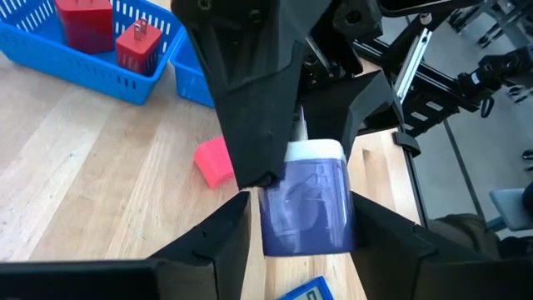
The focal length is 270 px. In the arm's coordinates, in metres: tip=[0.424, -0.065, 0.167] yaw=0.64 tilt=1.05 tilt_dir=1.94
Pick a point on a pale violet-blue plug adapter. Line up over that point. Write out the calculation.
Pale violet-blue plug adapter: at (304, 204)
Going straight down, the gripper lands at: (199, 280)
Offset right in the image ≈ -0.009 m (measured parallel to the ground, though from here the point appears right of the landing spot)
Offset up in the image ≈ -0.013 m (measured parallel to the ground, though from here the point appears above the landing spot)
Image right, in the arm's axes = (cos(yaw), sin(yaw)) = (cos(0.64), sin(0.64)) = (0.802, 0.597)
Image up, in the arm's axes = (-sin(yaw), cos(yaw)) = (-0.597, 0.802)
Move = offset right · image right + offset up · image up = -0.009 · (0.802, 0.597) + (-0.013) · (-0.597, 0.802) = (0.001, -0.016) m
New position = tip + move = (0.424, -0.065) + (0.001, -0.016) = (0.425, -0.081) m
Distance to move = √(0.001² + (-0.016)²) = 0.016 m
Lined up already (within 0.02 m)? 0.016 < 0.02, so yes
